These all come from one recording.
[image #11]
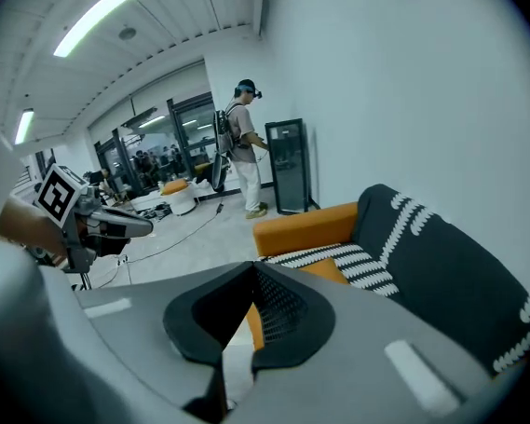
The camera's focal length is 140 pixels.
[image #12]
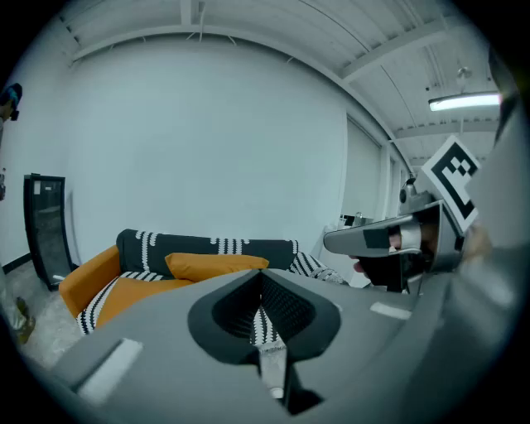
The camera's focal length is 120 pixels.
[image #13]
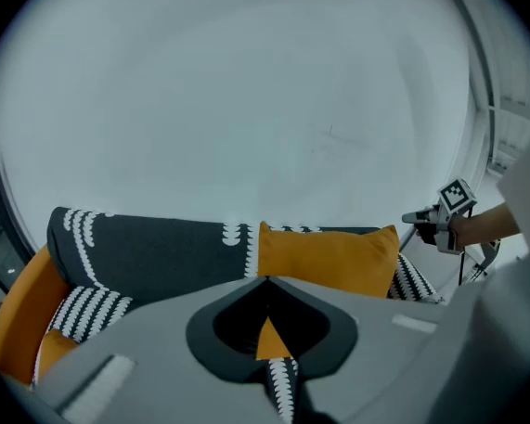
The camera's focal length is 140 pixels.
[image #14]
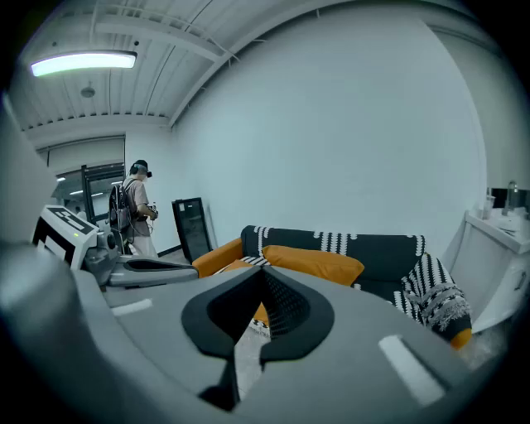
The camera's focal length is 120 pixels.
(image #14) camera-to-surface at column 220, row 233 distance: 1.82 meters
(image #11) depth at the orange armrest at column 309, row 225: 0.67 meters
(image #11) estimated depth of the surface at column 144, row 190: 2.74 meters
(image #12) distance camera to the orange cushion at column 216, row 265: 0.57 meters
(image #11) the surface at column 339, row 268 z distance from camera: 0.57 meters
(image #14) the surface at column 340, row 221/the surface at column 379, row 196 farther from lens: The surface at column 340, row 221
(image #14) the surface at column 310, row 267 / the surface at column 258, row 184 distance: 0.90 meters
